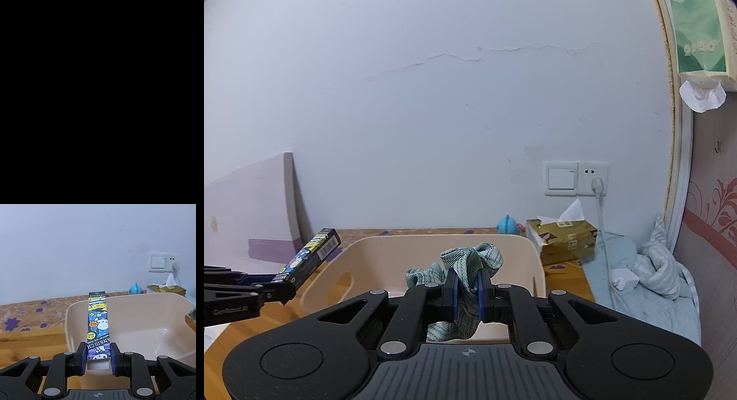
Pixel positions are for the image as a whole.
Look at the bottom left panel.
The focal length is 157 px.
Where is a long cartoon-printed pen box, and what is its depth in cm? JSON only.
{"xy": [98, 318], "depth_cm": 16.9}
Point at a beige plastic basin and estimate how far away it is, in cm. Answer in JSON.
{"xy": [143, 318], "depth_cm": 41.0}
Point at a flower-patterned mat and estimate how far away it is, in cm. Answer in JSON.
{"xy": [25, 315], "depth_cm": 51.8}
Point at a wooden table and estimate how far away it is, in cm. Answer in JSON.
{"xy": [14, 345], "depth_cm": 38.8}
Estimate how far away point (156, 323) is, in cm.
42.7
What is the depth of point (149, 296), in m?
0.385
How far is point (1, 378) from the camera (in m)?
0.062
